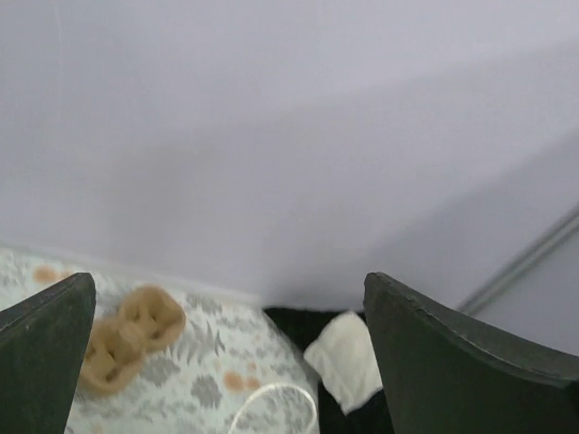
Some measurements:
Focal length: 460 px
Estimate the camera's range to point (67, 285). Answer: About 124 millimetres
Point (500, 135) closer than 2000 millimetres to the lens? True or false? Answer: True
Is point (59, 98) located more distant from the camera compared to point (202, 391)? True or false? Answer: False
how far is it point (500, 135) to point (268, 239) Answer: About 447 millimetres
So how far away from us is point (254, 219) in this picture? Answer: About 854 millimetres
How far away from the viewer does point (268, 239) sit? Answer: About 894 millimetres
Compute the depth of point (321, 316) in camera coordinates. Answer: About 919 millimetres
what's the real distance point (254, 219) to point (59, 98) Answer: About 388 millimetres
